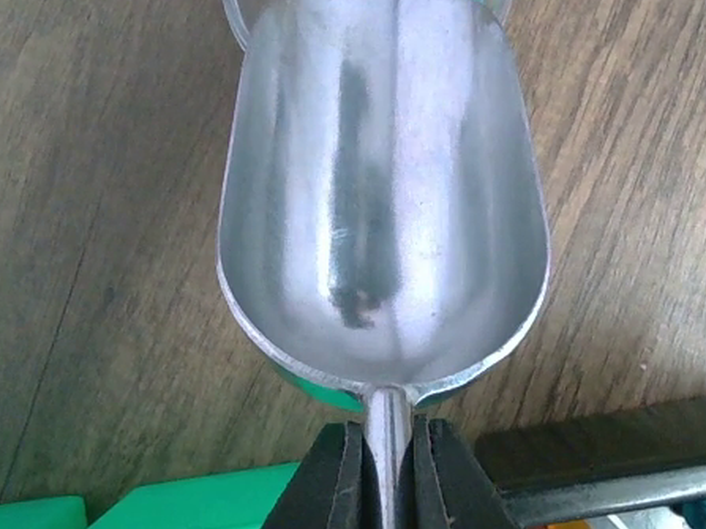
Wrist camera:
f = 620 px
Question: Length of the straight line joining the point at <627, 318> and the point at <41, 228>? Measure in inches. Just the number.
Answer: 8.5

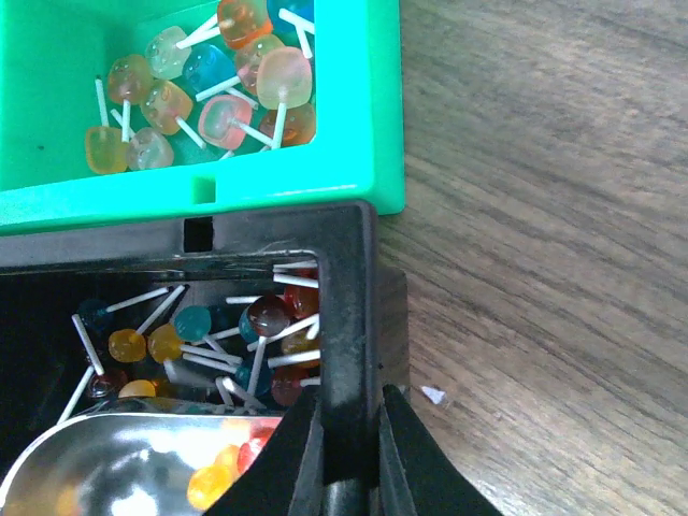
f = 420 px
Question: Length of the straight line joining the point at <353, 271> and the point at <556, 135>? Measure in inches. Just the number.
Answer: 3.8

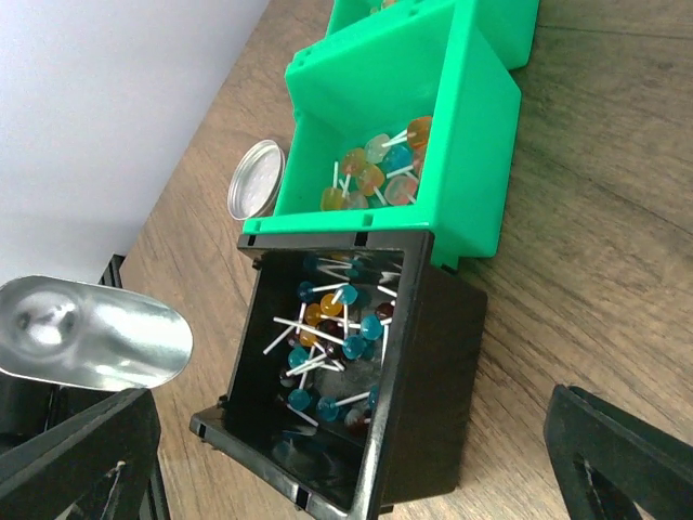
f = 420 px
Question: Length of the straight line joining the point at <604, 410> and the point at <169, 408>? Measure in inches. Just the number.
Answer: 17.1

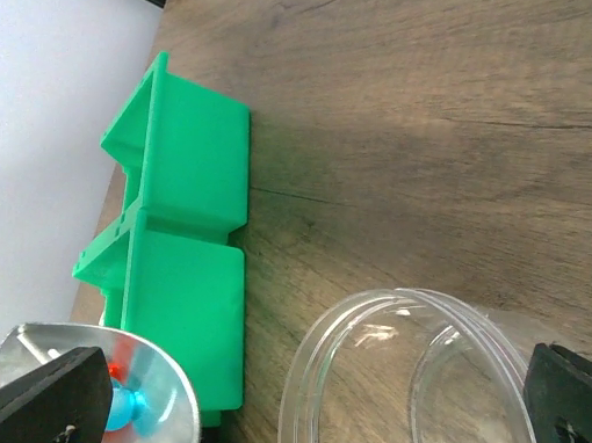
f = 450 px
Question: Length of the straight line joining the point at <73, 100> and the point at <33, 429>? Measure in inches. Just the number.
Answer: 28.4

